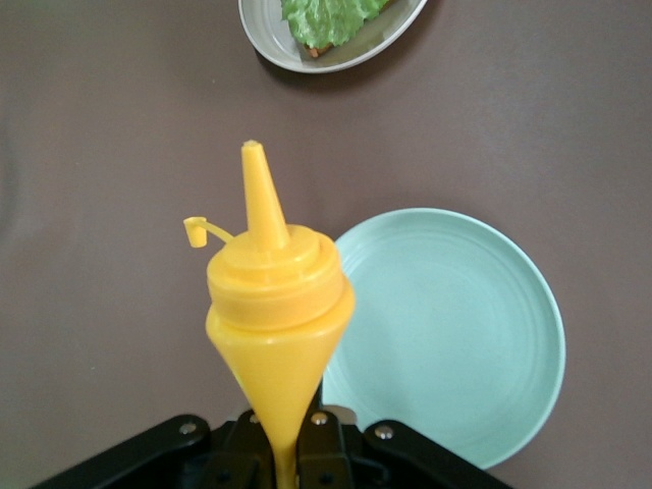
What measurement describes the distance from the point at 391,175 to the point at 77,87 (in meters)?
0.440

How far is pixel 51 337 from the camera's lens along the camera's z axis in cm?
49.1

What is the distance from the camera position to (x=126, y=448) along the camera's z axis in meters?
0.102

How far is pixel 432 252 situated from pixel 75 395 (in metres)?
0.450

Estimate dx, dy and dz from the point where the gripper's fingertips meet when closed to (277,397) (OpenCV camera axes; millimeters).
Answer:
(-3, -19, -58)

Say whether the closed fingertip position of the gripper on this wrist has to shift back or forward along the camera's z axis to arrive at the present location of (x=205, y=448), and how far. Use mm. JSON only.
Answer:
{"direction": "back", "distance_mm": 57}

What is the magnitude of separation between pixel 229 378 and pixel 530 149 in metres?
0.337

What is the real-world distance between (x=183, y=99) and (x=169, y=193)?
4.18 inches

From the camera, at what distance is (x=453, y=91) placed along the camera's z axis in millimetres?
326

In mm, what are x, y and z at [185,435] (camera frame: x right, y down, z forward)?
(-39, 51, 106)

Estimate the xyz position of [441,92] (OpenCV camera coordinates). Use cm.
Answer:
(9.5, -13.0, 33.0)

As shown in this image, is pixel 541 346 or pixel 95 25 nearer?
pixel 541 346

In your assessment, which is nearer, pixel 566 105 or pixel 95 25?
pixel 566 105

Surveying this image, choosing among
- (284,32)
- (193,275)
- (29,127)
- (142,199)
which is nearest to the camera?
(284,32)

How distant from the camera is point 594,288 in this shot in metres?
0.278

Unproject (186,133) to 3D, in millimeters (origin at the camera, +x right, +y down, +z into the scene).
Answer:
(-156, -124, 432)

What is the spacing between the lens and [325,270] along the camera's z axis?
0.337 feet

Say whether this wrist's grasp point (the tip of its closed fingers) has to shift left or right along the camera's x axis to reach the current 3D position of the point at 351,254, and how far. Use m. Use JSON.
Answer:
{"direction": "right", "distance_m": 0.030}

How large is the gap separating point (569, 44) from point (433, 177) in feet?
0.457

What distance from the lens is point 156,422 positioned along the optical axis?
419mm

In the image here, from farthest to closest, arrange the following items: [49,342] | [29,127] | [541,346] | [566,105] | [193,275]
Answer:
1. [29,127]
2. [49,342]
3. [193,275]
4. [566,105]
5. [541,346]

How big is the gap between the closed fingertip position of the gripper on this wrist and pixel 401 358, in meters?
0.173

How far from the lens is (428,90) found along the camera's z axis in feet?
1.097

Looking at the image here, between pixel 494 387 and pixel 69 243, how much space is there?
50.3 centimetres

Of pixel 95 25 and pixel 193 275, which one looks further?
pixel 95 25

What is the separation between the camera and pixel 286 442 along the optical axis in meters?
0.112

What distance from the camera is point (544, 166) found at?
296 millimetres
